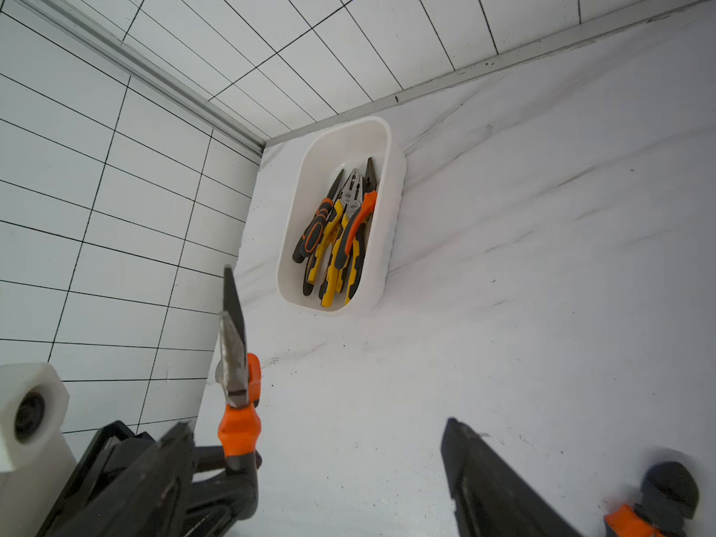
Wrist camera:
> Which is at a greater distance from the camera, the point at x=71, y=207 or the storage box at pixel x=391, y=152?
the point at x=71, y=207
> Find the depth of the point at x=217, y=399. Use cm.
roughly 56.8 cm
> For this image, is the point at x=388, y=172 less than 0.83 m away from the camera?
yes
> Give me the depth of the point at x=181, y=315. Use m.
roughly 0.614 m
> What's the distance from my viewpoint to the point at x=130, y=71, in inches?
roughly 20.1 in
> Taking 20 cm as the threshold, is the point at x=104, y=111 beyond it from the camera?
yes
